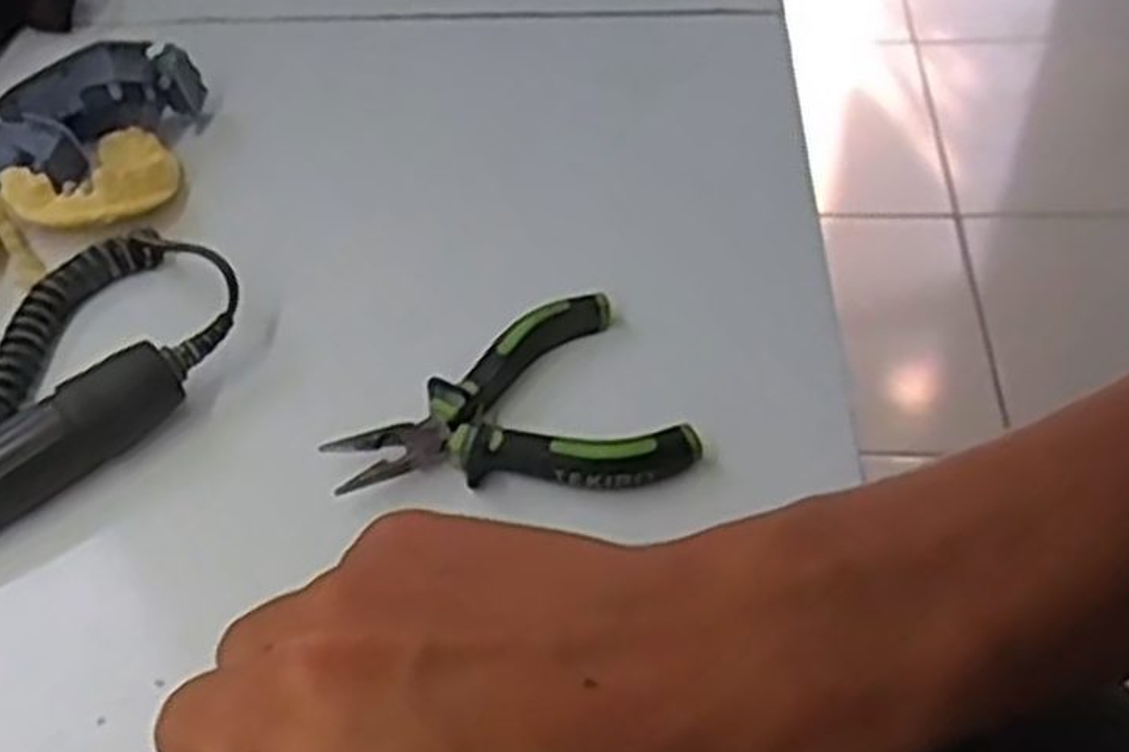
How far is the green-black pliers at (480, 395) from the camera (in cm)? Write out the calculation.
Opposite edges: (336, 494), (613, 313)
Physical size parallel to the image plane ≈ 11.4 cm
Apparent size = sqrt((613 - 336)^2 + (494 - 313)^2) = 331 px
Focal length ≈ 1250 px
Depth = focal length * physical size / apparent size = 1250 * 11.4 / 331 = 43.1 cm
